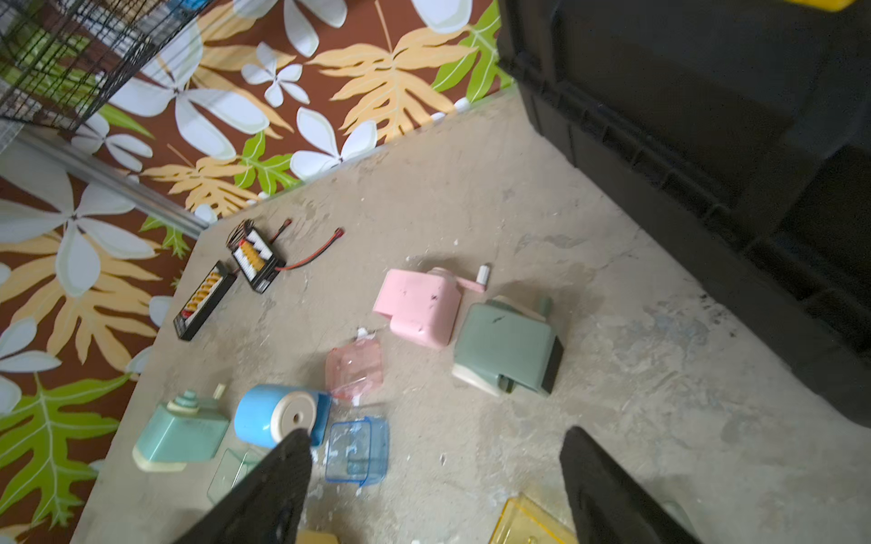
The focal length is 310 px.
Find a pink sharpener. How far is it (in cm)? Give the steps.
Location: (418, 299)
Opposite edges: (385, 279), (458, 307)
Size in the image = √((458 − 385)² + (307 − 279)²) = 78 px
Physical size ≈ 8.4 cm
Depth = focal length × physical size / size in the image = 310 × 8.4 / 78 = 33.4 cm
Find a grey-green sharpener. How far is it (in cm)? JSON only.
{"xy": [509, 348], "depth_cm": 24.6}
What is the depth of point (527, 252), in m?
0.338
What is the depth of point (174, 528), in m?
0.411
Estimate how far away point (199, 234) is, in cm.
81.0
